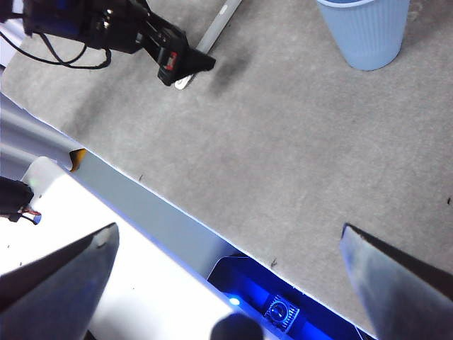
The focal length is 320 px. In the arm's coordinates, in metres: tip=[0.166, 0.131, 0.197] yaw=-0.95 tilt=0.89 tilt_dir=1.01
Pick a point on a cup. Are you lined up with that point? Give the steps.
Cup: at (364, 31)
Going straight down, the gripper lands at: (317, 278)
Gap right in the picture: about 0.073 m
Gap up in the picture: about 0.184 m
Picture right, in the arm's axes = (cos(yaw), sin(yaw)) = (cos(-0.95), sin(-0.95)) = (0.582, -0.813)
Picture up, in the arm's axes = (-sin(yaw), cos(yaw)) = (0.813, 0.582)
Move = gap right * picture right + gap up * picture up = 0.073 * (0.582, -0.813) + 0.184 * (0.813, 0.582) = (0.192, 0.048) m
New position = tip + move = (0.166, 0.131) + (0.192, 0.048) = (0.358, 0.179) m
Length of the move = sqrt(0.192^2 + 0.048^2) = 0.198 m
Lined up (within 0.02 m)? 0.198 >= 0.02, so no
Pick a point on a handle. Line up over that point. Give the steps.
Handle: at (220, 21)
Going straight down, the gripper lands at: (317, 278)
Gap right in the picture: about -0.091 m
Gap up in the picture: about 0.330 m
Picture right, in the arm's axes = (cos(yaw), sin(yaw)) = (cos(-0.95), sin(-0.95)) = (0.582, -0.813)
Picture up, in the arm's axes = (-sin(yaw), cos(yaw)) = (0.813, 0.582)
Move = gap right * picture right + gap up * picture up = -0.091 * (0.582, -0.813) + 0.330 * (0.813, 0.582) = (0.215, 0.266) m
New position = tip + move = (0.166, 0.131) + (0.215, 0.266) = (0.381, 0.397) m
Length of the move = sqrt(0.215^2 + 0.266^2) = 0.342 m
Lined up to begin with (within 0.02 m)? 0.342 >= 0.02, so no
